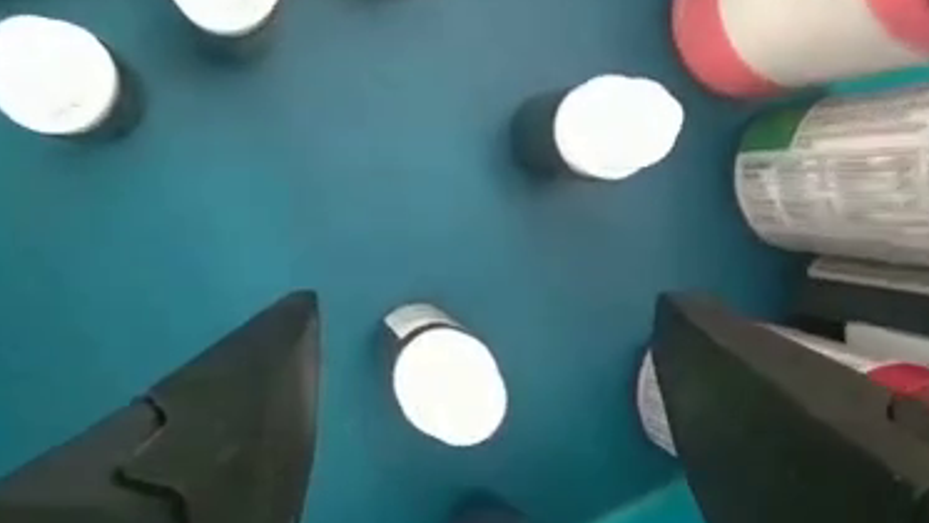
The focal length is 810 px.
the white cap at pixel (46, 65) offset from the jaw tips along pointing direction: 0.023 meters
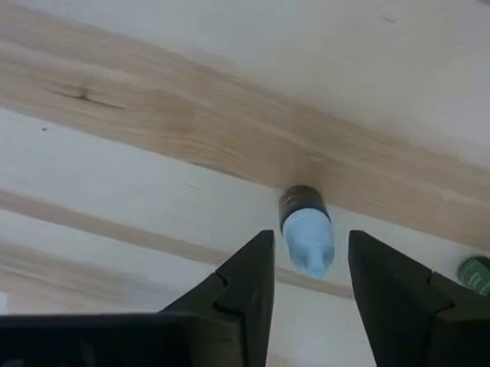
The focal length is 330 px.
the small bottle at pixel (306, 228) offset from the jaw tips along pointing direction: 0.009 meters
